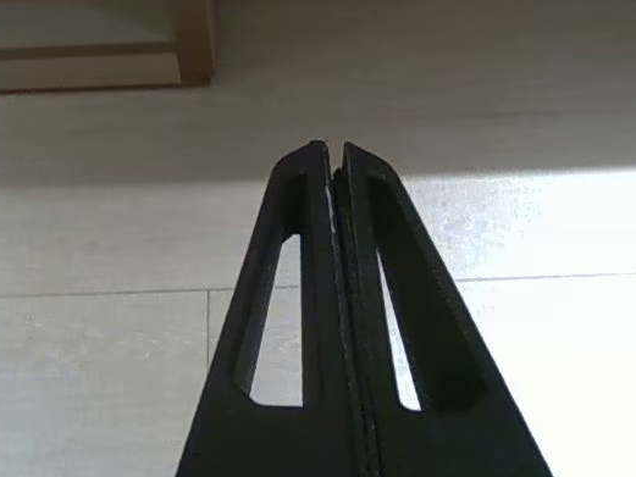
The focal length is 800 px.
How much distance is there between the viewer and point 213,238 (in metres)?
0.803

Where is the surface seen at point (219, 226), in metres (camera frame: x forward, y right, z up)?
(0.809, -0.102, 0.014)

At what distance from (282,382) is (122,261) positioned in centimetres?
20.4

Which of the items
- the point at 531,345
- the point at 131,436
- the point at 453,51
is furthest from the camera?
the point at 453,51

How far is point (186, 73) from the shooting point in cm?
86.5

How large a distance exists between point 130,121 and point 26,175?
0.126m

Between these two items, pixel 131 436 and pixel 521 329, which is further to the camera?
pixel 521 329

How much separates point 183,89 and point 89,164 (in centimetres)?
13.7

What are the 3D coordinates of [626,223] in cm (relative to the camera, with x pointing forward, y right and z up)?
(82.8, 31.1, 1.6)

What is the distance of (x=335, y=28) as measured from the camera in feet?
3.055

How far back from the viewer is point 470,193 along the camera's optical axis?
2.750ft

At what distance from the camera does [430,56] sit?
0.916 metres

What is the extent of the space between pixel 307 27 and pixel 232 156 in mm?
197

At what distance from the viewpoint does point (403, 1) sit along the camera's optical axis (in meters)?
0.953

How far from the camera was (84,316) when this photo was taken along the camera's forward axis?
0.759 meters

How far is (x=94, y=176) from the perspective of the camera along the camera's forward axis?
2.726ft

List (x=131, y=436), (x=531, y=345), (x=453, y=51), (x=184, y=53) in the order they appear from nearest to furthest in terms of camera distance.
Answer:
(x=131, y=436)
(x=531, y=345)
(x=184, y=53)
(x=453, y=51)

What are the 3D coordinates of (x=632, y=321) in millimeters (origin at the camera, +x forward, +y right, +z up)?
(780, 297, -78)

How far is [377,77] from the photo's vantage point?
0.902 metres

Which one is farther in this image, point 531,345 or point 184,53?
point 184,53

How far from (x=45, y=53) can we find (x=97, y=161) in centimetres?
12.7

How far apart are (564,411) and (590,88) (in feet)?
1.224

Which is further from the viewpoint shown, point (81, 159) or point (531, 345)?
point (81, 159)
